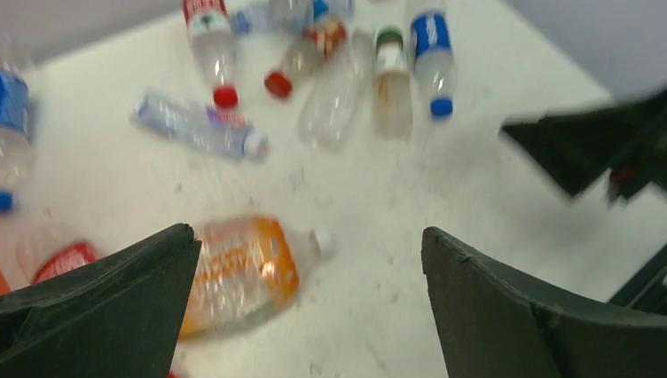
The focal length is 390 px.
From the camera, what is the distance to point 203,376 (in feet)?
1.30

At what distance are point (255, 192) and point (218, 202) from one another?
4.7 centimetres

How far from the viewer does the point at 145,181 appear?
1.570ft

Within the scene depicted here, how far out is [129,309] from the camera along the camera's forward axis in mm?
96

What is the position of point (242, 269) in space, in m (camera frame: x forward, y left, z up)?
(0.383, 0.092, -0.081)

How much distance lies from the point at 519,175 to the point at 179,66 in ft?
1.70

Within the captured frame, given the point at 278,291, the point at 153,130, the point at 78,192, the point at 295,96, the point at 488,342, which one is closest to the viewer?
the point at 488,342

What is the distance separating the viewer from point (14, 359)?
60 millimetres

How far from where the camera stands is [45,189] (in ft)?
1.50

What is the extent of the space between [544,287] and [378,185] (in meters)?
0.43

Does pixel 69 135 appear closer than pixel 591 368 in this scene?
No

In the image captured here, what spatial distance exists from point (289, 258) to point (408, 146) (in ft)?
0.83

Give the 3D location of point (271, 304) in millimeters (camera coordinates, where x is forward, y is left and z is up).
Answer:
(386, 62, -117)

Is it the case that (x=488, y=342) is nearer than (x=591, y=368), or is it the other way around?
(x=591, y=368)

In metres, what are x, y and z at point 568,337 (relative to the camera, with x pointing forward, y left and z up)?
(0.061, -0.037, -0.023)

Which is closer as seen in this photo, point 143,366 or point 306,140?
point 143,366

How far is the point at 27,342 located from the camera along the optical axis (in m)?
0.06

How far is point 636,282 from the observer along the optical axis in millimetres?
500

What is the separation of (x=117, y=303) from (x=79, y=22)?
601 millimetres

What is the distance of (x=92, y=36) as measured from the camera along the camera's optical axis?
1.834 feet

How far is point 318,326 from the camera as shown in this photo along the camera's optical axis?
0.43 metres

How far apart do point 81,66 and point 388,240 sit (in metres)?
0.50

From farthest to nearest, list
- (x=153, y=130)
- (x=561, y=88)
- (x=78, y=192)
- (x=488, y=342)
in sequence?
(x=561, y=88), (x=153, y=130), (x=78, y=192), (x=488, y=342)
